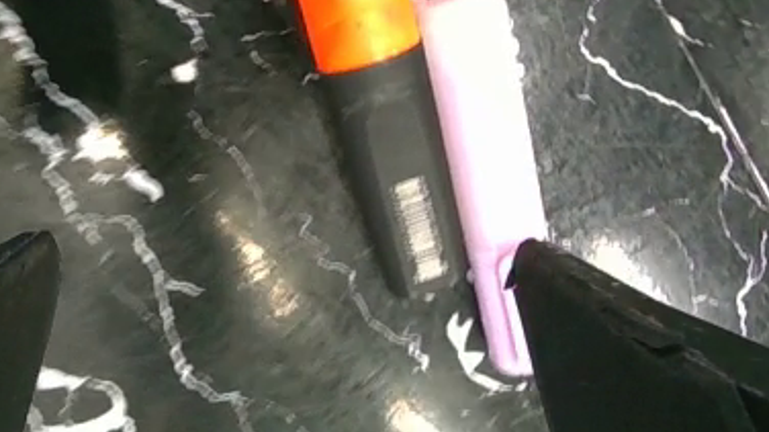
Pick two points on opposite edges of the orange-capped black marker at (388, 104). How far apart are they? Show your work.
Real span ~ 2.4 cm
Endpoints: (336, 118), (429, 94)
Apparent span = sqrt((429 - 336)**2 + (118 - 94)**2) = 96 px
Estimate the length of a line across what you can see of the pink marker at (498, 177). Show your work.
Real span ~ 2.3 cm
Endpoints: (455, 187), (537, 170)
Apparent span = sqrt((537 - 455)**2 + (187 - 170)**2) = 84 px
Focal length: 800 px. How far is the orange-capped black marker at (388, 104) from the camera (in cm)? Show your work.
Depth = focal length * real span / apparent span = 800 * 2.4 / 96 = 20.0 cm
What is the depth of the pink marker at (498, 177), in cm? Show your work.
Depth = focal length * real span / apparent span = 800 * 2.3 / 84 = 21.9 cm
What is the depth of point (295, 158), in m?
0.219
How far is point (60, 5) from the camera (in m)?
0.195
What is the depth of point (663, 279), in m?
0.253
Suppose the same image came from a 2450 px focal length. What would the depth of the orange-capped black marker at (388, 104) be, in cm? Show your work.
Depth = focal length * real span / apparent span = 2450 * 2.4 / 96 = 61.2 cm
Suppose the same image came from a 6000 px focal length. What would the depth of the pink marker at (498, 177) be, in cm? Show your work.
Depth = focal length * real span / apparent span = 6000 * 2.3 / 84 = 164.3 cm
